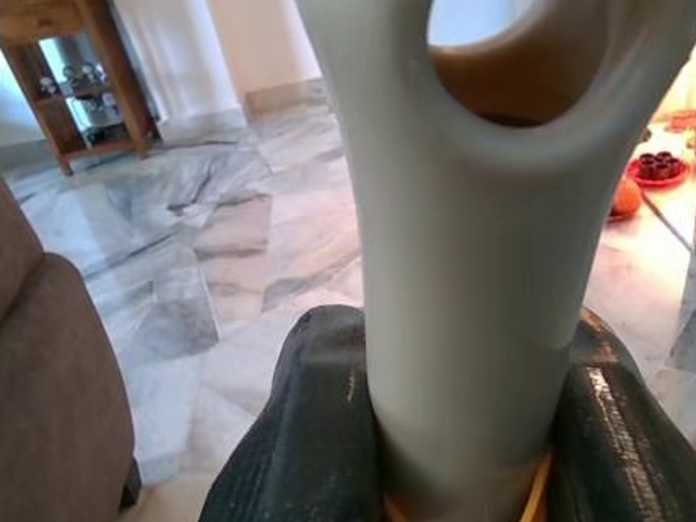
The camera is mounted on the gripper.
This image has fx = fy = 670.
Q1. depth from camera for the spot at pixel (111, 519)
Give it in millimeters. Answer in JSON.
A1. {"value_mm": 965}

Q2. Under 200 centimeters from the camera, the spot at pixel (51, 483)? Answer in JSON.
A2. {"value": true}

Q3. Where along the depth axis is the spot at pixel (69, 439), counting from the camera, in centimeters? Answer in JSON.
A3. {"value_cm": 87.3}

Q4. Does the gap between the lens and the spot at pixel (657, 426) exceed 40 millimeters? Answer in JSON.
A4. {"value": true}

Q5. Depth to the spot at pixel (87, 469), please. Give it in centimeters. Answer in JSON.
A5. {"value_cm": 89.8}

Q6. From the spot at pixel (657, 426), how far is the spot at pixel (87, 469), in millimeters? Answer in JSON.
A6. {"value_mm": 951}

